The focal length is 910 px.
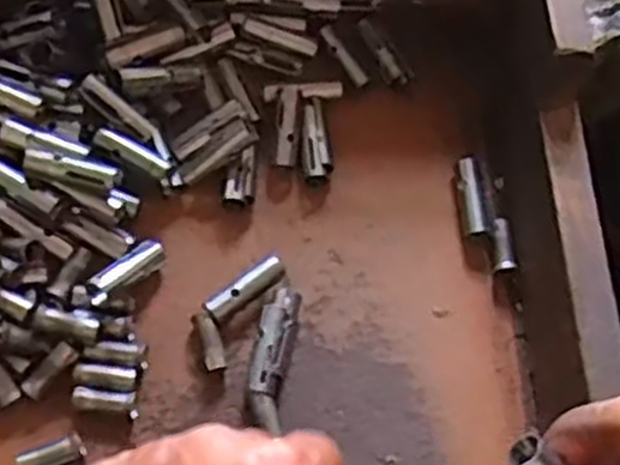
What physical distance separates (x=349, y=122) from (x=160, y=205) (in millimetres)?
97

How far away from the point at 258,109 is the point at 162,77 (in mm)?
46

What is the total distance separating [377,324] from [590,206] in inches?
3.92

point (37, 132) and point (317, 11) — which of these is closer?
point (37, 132)

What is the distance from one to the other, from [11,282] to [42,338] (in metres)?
0.03

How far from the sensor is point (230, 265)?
392 mm

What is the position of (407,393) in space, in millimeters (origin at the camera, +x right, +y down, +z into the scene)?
(40, 67, 376)

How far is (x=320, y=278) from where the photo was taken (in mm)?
394

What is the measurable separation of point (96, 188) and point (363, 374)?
0.14 meters

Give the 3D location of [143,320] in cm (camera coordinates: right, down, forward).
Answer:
(-7.0, 3.7, 38.1)

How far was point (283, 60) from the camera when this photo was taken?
1.408 ft

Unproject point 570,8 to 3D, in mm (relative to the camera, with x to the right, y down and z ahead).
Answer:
(104, -89, 365)

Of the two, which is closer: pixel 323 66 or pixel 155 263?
pixel 155 263

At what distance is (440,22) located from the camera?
45.5 cm

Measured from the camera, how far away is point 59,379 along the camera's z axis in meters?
0.36

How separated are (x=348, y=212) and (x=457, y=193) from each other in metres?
0.05

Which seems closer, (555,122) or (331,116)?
(555,122)

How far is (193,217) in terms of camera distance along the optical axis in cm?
40.1

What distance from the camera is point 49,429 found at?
1.168 feet

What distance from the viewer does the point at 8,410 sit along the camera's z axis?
1.162 feet

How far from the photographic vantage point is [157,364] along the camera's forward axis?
14.62 inches
